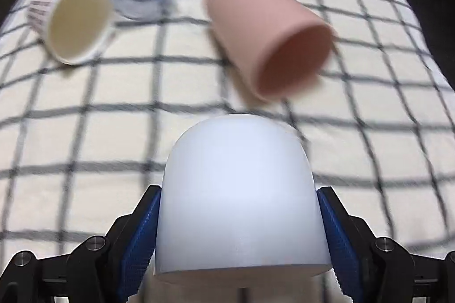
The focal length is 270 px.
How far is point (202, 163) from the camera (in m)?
0.092
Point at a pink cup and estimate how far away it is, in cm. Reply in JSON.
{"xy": [270, 38], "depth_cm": 16.1}
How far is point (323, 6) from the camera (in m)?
0.293
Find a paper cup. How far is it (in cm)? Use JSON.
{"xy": [77, 27], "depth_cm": 20.2}
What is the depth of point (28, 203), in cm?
14.8
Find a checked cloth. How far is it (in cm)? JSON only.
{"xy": [22, 175], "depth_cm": 15.8}
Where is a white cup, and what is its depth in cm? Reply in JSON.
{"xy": [241, 197], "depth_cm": 8.1}
